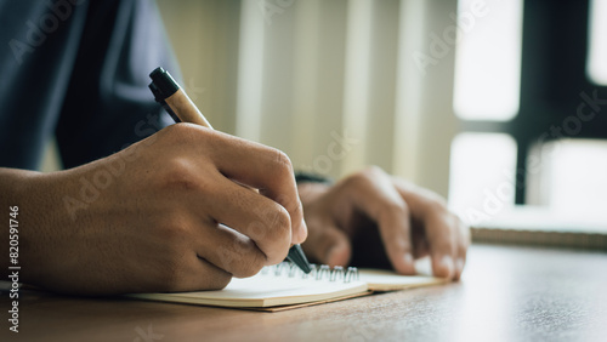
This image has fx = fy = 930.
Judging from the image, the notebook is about 17 centimeters long.
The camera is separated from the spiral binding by 55 centimeters.
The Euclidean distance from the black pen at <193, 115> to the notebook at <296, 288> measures 11 centimeters.
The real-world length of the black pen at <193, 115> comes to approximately 13 centimeters.
